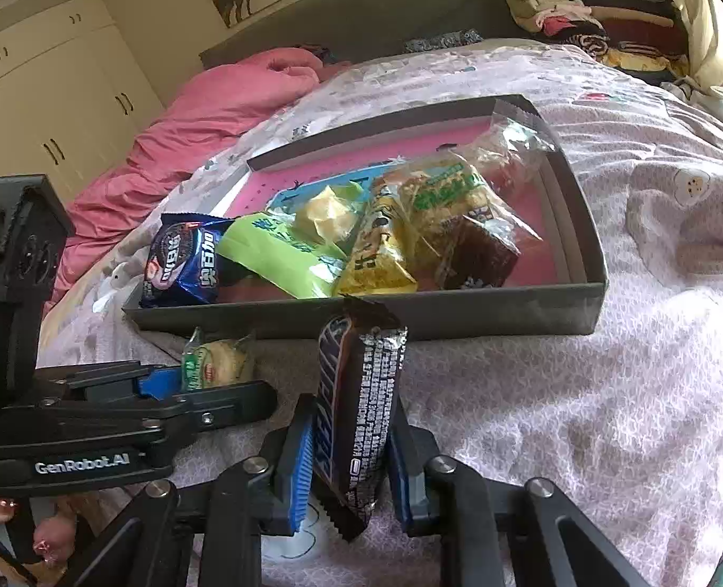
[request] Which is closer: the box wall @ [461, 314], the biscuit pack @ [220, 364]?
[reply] box wall
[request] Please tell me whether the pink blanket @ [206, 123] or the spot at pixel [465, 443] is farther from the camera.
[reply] pink blanket @ [206, 123]
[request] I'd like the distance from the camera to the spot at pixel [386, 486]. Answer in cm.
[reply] 9.7
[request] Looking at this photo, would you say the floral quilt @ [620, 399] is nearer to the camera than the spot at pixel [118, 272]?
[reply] Yes
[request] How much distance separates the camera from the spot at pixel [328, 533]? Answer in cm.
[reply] 9.2
